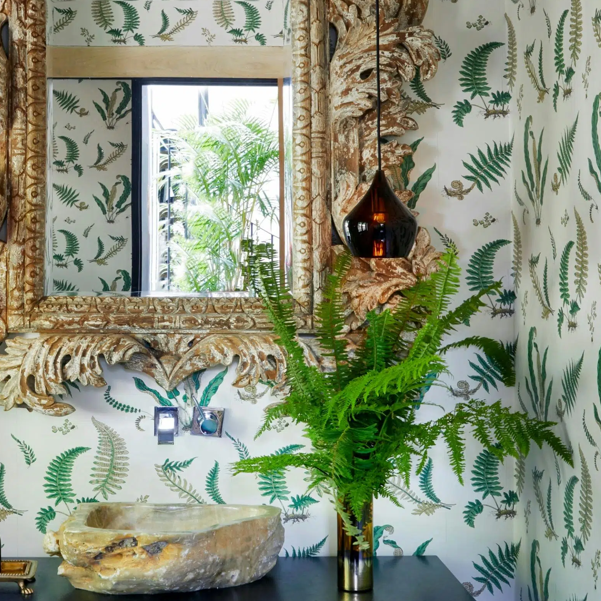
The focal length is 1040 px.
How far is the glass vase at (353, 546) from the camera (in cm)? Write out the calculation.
Edge pixels: (365, 504), (366, 591)
Real size ≈ 17.8 cm
Size in the image = sqrt((366 - 365)^2 + (591 - 504)^2) = 87 px
Depth = focal length * real size / size in the image = 1040 * 17.8 / 87 = 212.8 cm
